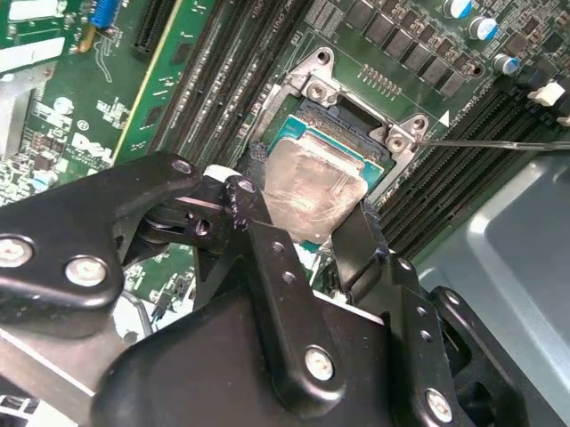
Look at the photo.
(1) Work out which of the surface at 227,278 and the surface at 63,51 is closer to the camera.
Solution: the surface at 227,278
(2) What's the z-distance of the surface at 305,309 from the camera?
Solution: 7.2 cm
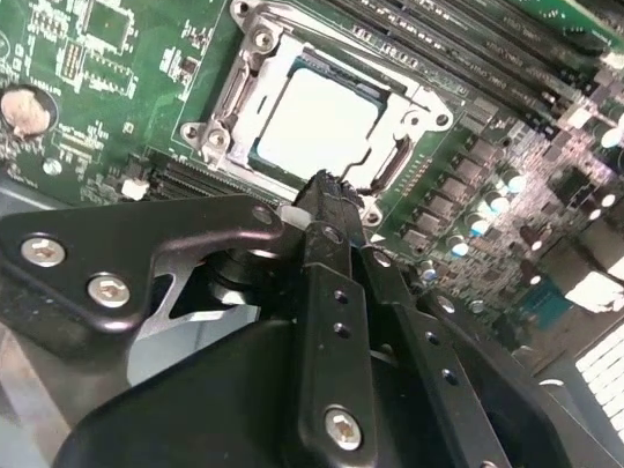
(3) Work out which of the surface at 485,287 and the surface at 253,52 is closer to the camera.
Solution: the surface at 253,52
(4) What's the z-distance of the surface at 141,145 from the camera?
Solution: 20.4 cm
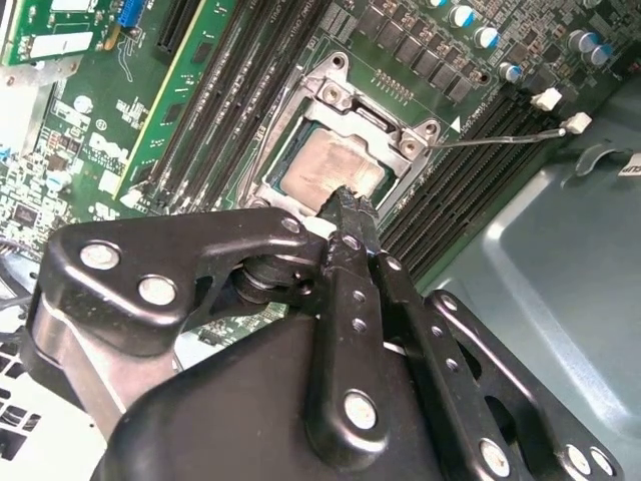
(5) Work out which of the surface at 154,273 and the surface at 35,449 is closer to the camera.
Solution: the surface at 154,273
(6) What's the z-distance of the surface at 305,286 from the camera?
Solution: 11.4 cm
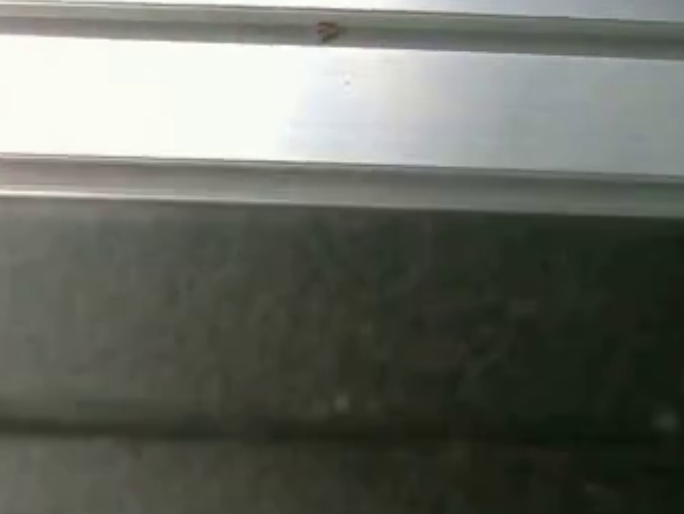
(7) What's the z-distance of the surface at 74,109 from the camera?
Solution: 21.2 cm
